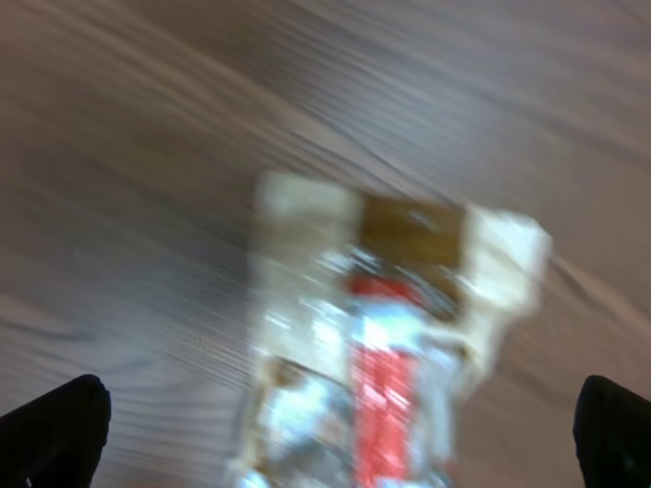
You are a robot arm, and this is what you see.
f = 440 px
> camera to pixel (506, 265) distance pls
A rough figure will do. Don't use digits.
ten inches
> How much is the distance from pixel (510, 248) to pixel (224, 105)? A rough figure will do. Don't use digits.
seven inches
> Is pixel (434, 312) further away from the camera than pixel (160, 434)?
no
> Can you tell how far pixel (510, 248) is from the camera? A rough figure will do. Don't use digits.
ten inches
> Can you tell how far pixel (406, 216) is from the camera? A rough figure will do. Don't use digits.
nine inches
> In this picture, how far from the camera is pixel (385, 145)? A rough figure will do. Don't use digits.
nine inches
